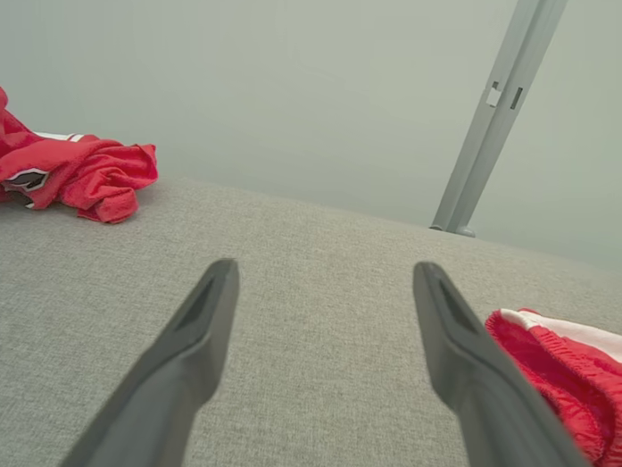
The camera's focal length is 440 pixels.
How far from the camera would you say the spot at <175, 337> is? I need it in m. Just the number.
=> 0.079
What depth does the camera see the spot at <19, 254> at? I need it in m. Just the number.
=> 0.293
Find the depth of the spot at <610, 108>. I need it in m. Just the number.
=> 0.705
